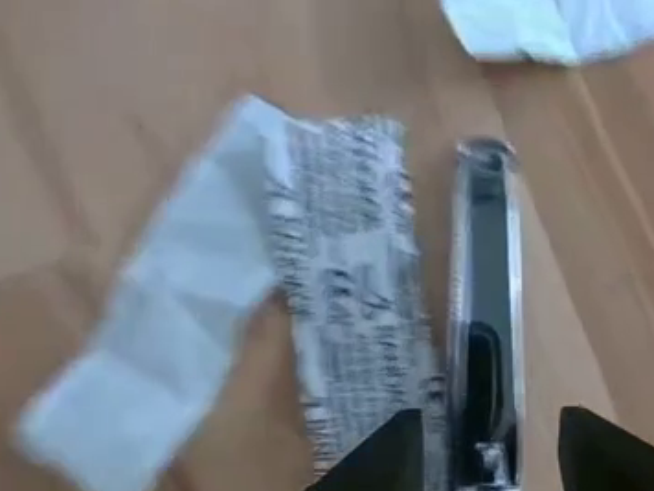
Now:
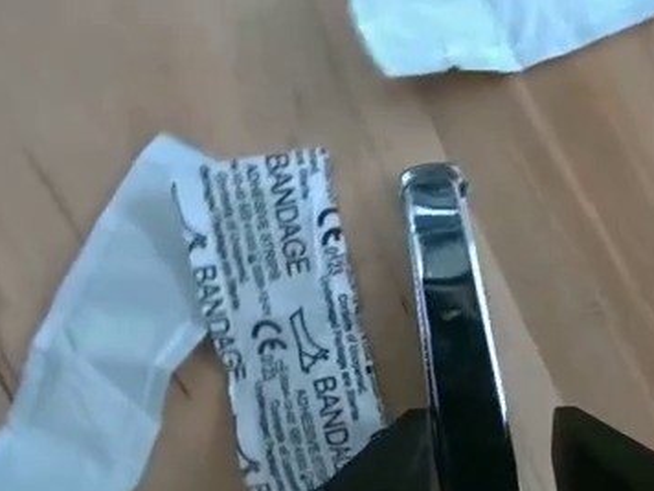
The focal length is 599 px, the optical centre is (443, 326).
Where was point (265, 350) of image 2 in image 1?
[331, 297]
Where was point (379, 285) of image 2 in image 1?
[438, 246]
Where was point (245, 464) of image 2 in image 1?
[305, 399]
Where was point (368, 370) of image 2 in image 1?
[424, 323]
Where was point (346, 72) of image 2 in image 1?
[420, 51]
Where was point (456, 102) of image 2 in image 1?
[520, 87]
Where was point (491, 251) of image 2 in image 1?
[539, 221]
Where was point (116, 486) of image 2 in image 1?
[189, 412]
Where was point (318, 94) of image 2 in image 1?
[394, 69]
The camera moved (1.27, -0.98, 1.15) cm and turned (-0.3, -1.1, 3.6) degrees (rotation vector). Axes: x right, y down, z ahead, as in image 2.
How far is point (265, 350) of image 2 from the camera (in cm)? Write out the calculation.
Same point in image 1: (331, 297)
Lens distortion: small
With the camera's turn undone = (331, 297) rotated by (0.3, 1.1, -3.6) degrees = (341, 301)
Parallax in x = 341 - 265 = 76 px
Pixels from centre = 341 - 443 = -102 px
Depth = (focal length * move right - pixels from centre * move ahead) / parallax = (599 * 1.27 - (-102) * 1.15) / 76 = (760.73 - (-117.3)) / 76 = 878.03 / 76 = 11.6 cm
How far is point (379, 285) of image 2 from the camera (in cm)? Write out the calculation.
Same point in image 1: (438, 246)
Lens distortion: small
With the camera's turn undone = (438, 246) rotated by (0.3, 1.1, -3.6) degrees = (444, 243)
Parallax in x = 444 - 379 = 65 px
Pixels from centre = 444 - 443 = 1 px
Depth = (focal length * move right - pixels from centre * move ahead) / parallax = (599 * 1.27 - 1 * 1.15) / 65 = (760.73 - 1.15) / 65 = 759.58 / 65 = 11.7 cm
